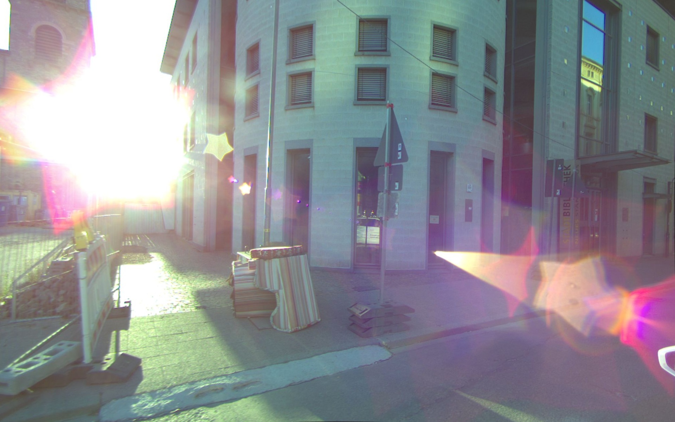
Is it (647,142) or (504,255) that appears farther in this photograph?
(647,142)

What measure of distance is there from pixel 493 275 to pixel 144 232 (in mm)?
22050

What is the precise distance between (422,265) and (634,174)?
472 inches

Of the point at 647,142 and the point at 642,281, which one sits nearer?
the point at 642,281

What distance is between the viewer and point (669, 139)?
54.3 feet

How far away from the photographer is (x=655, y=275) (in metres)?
9.46

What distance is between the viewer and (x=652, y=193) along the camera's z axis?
610 inches

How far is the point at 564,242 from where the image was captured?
10985mm

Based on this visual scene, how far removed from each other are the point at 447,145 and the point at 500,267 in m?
3.68

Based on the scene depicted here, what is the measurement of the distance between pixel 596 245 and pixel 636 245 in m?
3.12

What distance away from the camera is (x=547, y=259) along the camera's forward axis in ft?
29.6

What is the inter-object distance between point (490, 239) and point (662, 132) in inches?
499

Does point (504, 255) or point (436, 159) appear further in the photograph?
point (504, 255)

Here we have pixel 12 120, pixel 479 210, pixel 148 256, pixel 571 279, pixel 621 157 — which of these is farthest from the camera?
pixel 12 120

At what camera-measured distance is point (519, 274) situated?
8.70 m

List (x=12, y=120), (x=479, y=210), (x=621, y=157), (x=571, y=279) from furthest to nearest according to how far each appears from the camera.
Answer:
(x=12, y=120) > (x=621, y=157) > (x=479, y=210) > (x=571, y=279)

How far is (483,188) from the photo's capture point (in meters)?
10.6

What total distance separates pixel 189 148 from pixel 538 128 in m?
14.7

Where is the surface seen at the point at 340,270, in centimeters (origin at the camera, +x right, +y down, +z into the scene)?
(1, 138, 870)

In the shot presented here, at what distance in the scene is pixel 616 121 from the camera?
13.6m

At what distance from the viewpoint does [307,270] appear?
28.8 ft

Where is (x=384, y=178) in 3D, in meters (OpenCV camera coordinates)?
(0.61, -0.45, 4.69)

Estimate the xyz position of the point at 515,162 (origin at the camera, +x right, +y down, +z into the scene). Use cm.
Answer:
(606, -168, 1196)
